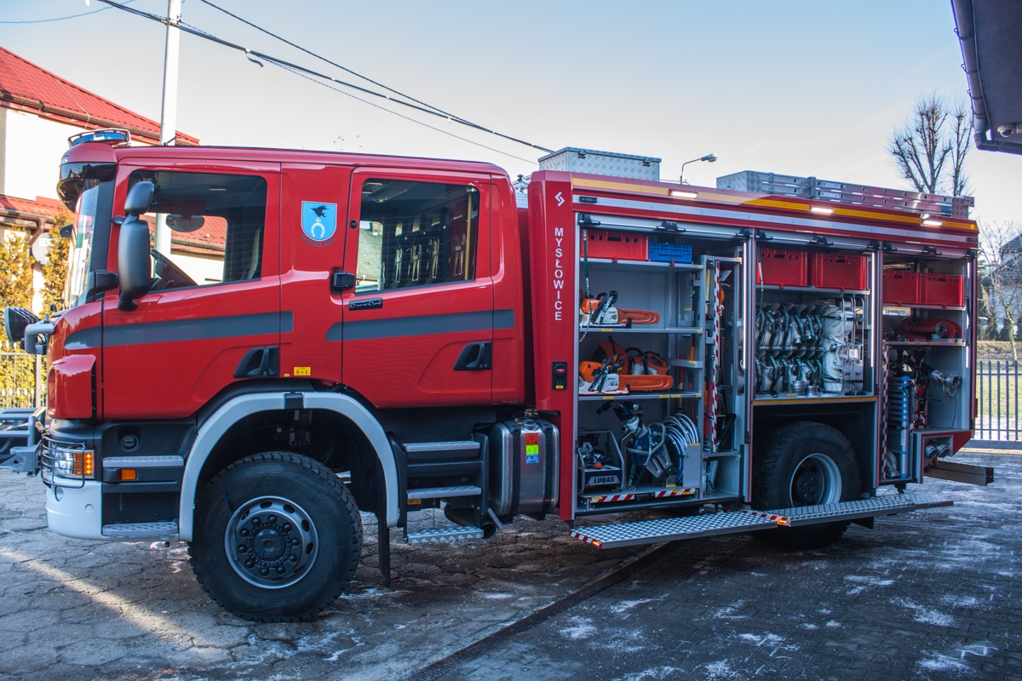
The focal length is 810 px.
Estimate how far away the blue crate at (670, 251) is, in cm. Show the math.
Endpoints: (648, 251), (691, 254)
True size ≈ 33.7 cm
Size in the image = sqrt((691 - 648)^2 + (254 - 251)^2) = 43 px
Distance = focal length * true size / size in the image = 810 * 33.7 / 43 = 634.8 cm
